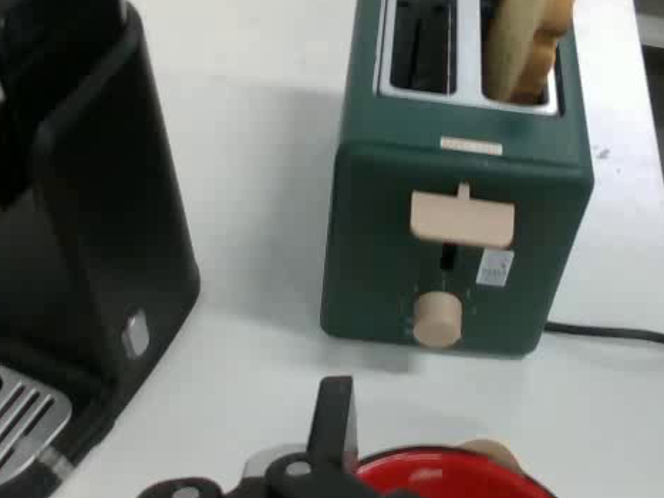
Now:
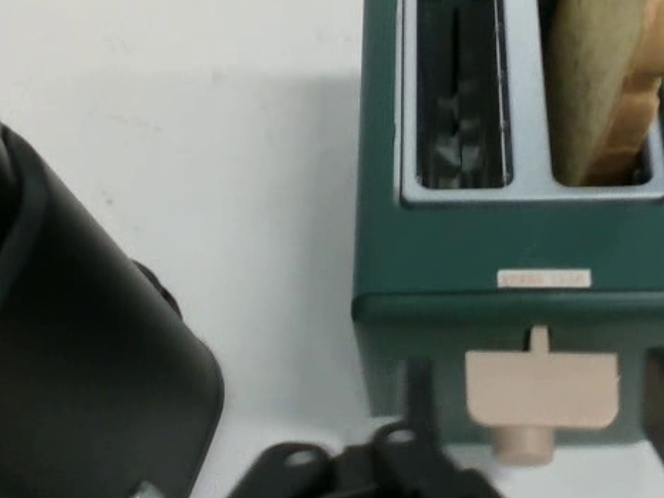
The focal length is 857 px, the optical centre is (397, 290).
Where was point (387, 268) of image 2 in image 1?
[364, 128]
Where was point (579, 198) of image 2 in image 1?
[498, 108]
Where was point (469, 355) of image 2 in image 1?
[415, 193]
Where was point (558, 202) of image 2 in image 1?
[484, 108]
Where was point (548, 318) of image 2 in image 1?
[471, 175]
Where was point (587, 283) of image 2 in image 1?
[500, 153]
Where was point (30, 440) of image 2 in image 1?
[90, 205]
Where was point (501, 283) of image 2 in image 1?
[442, 145]
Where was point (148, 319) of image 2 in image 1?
[169, 177]
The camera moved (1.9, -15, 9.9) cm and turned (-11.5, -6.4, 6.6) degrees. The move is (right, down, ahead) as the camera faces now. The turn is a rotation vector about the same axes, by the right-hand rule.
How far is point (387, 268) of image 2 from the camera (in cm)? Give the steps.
Match in image 1: (364, 128)
Lens distortion: small
With the camera's turn undone = (364, 128) rotated by (11.5, 6.4, -6.6) degrees = (431, -60)
Shift in y = -60 − 268 = -328 px
Pixels from centre = -60 − 290 = -350 px
Depth = (focal length × move down − pixels from centre × move ahead) / shift = (857 × (-15) − (-350) × 9.9) / (-328) = (-12855 − (-3465)) / (-328) = -9390 / (-328) = 28.6 cm
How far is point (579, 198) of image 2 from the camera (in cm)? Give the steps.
Match in image 1: (498, 108)
Lens distortion: small
With the camera's turn undone = (498, 108) rotated by (11.5, 6.4, -6.6) degrees = (573, -105)
Shift in y = -105 − 198 = -303 px
Pixels from centre = -105 − 290 = -395 px
Depth = (focal length × move down − pixels from centre × move ahead) / shift = (857 × (-15) − (-395) × 9.9) / (-303) = (-12855 − (-3910.5)) / (-303) = -8944.5 / (-303) = 29.5 cm
